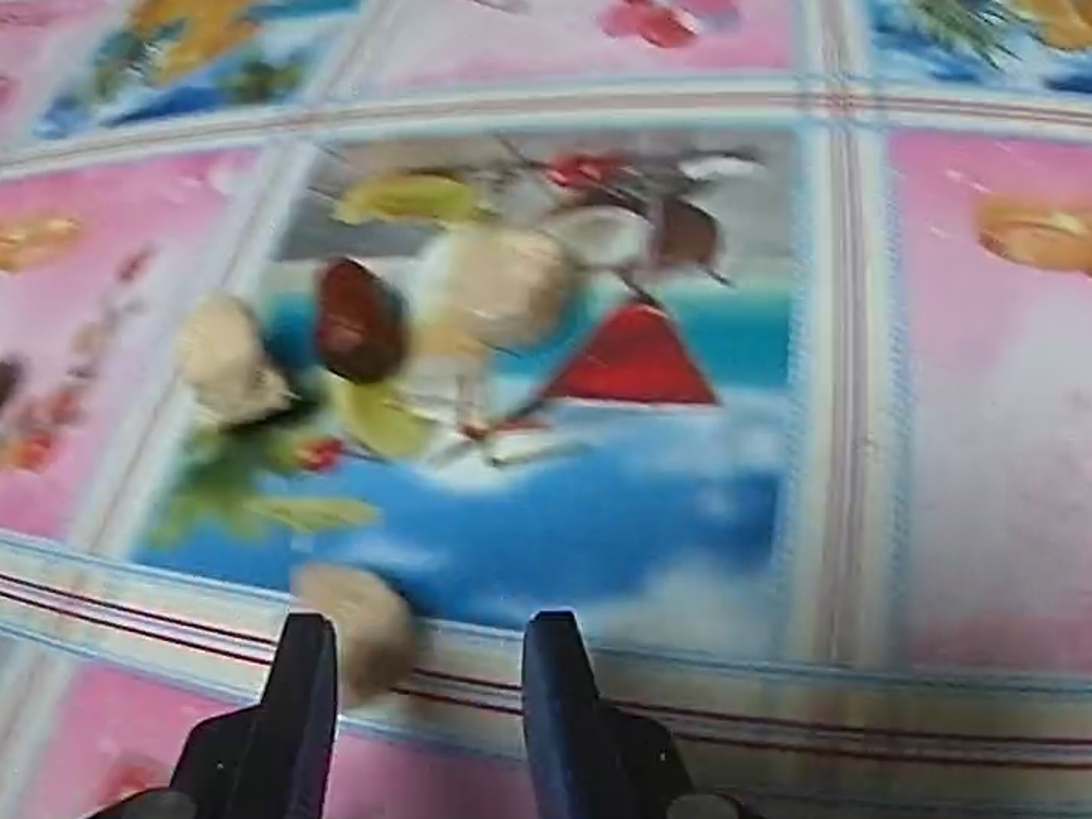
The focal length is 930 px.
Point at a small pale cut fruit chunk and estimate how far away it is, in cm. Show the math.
Location: (363, 625)
Opposite edges: (337, 564), (393, 687)
Size in pixels = sqrt((393 - 337)^2 + (687 - 564)^2) = 135 px
Real size ≈ 2.2 cm
Depth = focal length * real size / size in pixels = 930 * 2.2 / 135 = 15.2 cm
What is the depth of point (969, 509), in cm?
13.4
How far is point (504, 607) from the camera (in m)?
0.15
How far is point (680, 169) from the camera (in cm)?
20.0
